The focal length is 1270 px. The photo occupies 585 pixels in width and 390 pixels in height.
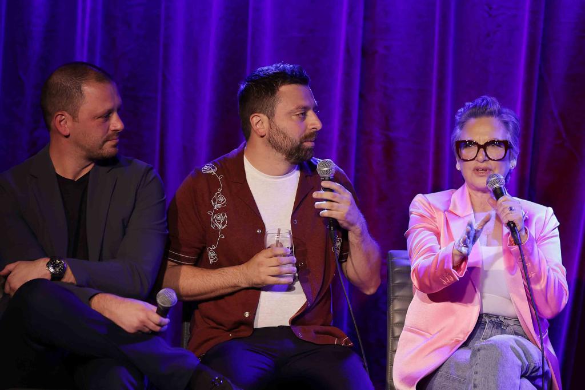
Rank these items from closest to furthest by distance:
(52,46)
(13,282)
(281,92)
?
(13,282)
(281,92)
(52,46)

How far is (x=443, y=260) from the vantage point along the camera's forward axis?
16.6 feet

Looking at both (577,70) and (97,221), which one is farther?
(577,70)

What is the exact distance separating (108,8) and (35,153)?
0.93m

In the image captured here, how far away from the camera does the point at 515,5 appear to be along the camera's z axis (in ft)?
22.3

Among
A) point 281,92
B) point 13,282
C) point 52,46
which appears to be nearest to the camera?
point 13,282

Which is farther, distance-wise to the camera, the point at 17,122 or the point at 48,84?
the point at 17,122

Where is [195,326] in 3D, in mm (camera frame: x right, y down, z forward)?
(-439, 594, 5770)

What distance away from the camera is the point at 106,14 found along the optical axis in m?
7.24

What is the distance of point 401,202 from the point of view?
707 cm

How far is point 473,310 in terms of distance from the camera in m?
5.37

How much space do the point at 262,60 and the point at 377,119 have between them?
72 cm

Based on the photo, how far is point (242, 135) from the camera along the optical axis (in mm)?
7172

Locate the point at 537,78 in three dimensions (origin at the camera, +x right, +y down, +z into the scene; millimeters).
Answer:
(1305, -623, 6785)

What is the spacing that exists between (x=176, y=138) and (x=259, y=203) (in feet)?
4.78

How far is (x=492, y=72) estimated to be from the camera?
687cm

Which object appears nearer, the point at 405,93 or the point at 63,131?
the point at 63,131

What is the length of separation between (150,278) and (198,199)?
545mm

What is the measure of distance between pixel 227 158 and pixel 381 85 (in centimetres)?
130

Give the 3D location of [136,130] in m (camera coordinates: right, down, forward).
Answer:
(-0.88, -0.36, 7.21)

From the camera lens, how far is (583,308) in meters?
6.79

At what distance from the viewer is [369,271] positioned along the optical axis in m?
5.83

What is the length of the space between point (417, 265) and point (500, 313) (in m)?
0.45
